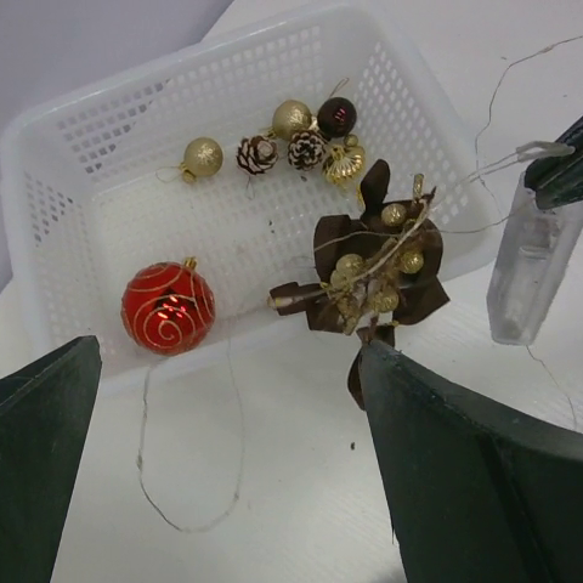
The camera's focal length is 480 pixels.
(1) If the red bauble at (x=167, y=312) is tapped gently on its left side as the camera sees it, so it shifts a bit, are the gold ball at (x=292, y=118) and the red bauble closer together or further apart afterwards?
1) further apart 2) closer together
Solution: 2
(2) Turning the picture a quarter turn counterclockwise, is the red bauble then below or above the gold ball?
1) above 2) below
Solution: 2
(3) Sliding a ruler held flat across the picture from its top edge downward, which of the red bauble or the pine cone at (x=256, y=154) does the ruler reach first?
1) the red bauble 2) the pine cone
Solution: 2
